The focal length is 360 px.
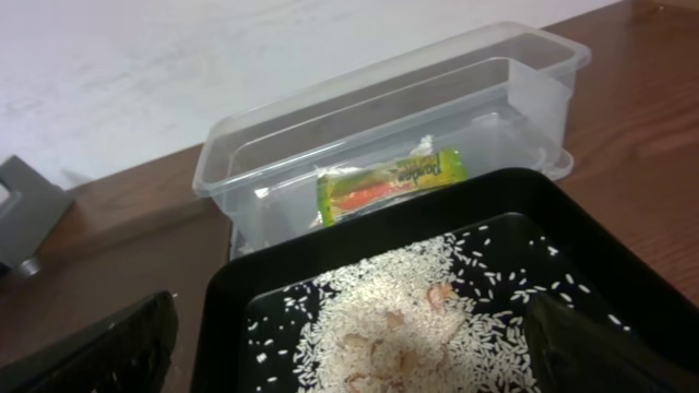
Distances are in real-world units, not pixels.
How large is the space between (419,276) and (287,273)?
110 mm

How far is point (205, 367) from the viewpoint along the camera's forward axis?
0.23 m

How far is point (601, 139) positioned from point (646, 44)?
0.23 meters

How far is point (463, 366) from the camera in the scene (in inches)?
8.46

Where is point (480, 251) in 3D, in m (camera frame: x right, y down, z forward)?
(0.105, 0.045, 0.278)

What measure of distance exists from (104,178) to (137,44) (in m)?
0.24

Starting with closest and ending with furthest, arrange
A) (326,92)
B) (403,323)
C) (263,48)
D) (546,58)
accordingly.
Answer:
1. (403,323)
2. (546,58)
3. (326,92)
4. (263,48)

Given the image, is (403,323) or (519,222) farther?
(519,222)

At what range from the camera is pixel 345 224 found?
0.29m

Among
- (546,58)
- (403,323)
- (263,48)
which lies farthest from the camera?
(263,48)

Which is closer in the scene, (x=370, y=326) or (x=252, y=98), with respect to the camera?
(x=370, y=326)

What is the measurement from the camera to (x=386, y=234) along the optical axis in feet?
0.97

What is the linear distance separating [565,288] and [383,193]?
15.6 centimetres

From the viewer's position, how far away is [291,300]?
0.957 ft

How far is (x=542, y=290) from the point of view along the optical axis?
0.24 metres

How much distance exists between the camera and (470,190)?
288mm

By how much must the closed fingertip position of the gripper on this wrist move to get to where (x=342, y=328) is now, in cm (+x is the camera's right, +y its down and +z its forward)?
(-0.3, 6.2, 16.3)

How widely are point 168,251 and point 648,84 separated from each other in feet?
1.84

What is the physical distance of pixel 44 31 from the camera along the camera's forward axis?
463mm

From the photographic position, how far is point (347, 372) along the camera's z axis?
231 millimetres

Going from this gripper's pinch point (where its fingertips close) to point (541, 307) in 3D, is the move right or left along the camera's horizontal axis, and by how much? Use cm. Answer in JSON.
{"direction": "right", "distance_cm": 4.9}

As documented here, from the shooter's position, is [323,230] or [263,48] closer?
[323,230]

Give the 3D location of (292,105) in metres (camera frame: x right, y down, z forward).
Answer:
(-0.058, -0.096, 0.379)

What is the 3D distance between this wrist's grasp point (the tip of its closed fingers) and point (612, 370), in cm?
5.8

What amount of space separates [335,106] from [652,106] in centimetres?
32.7

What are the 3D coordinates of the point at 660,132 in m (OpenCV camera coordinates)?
(0.294, -0.058, 0.329)

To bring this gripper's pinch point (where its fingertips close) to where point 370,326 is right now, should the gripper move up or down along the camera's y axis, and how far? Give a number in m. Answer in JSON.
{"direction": "down", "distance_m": 0.059}
